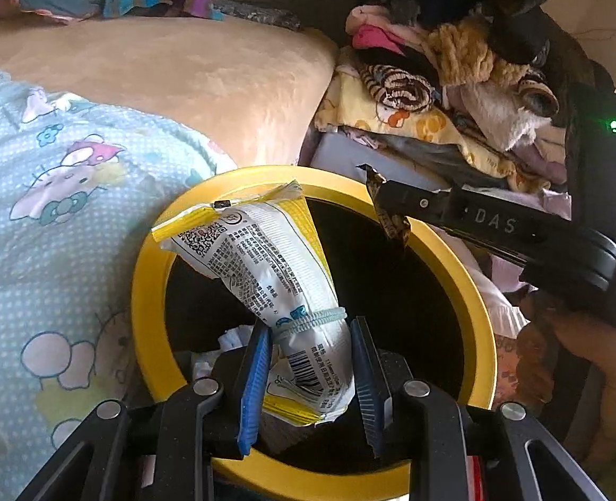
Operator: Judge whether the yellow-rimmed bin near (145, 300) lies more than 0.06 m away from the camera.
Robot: yes
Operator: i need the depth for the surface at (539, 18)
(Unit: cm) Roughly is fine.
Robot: 53
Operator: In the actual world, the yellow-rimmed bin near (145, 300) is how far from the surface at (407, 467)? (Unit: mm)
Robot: 169
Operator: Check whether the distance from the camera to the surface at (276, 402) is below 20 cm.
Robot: yes
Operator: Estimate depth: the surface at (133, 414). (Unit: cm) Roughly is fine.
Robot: 7
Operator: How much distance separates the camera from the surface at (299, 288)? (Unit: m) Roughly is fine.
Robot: 0.11
